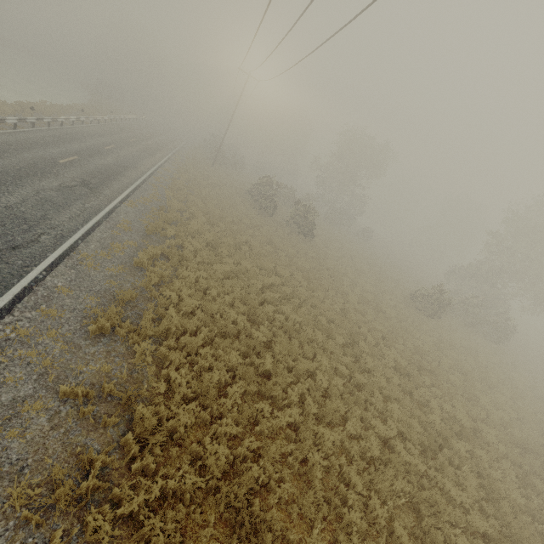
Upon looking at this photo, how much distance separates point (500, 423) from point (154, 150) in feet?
114

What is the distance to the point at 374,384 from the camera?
35.3 feet

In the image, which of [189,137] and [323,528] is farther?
[189,137]

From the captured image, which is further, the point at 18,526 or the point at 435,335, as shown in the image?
the point at 435,335

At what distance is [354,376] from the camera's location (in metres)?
10.9

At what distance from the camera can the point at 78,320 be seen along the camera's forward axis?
24.4 feet

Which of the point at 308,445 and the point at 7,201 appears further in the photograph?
the point at 7,201

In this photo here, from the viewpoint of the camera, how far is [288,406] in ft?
27.6

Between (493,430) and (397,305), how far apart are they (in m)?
10.9

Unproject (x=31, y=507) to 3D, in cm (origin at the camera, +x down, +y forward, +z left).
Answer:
(366, 423, 373)

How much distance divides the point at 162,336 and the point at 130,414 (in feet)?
8.86

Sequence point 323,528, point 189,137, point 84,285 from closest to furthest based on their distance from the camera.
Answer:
point 323,528 → point 84,285 → point 189,137

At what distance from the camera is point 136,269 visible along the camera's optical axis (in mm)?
10570

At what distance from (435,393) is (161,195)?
19735 millimetres

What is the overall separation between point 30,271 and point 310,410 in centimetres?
924

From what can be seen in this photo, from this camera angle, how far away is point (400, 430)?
9492 millimetres

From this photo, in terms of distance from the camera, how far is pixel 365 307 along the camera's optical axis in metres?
17.6

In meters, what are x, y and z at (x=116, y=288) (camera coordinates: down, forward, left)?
(0.56, 9.15, 5.25)

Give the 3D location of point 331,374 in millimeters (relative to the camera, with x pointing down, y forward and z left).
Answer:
(4019, 10672, -2351)

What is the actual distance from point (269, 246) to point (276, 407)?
39.3 feet

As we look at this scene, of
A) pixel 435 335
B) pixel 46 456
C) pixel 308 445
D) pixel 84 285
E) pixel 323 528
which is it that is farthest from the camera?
pixel 435 335

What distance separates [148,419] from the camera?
20.0ft

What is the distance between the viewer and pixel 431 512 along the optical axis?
7.25m
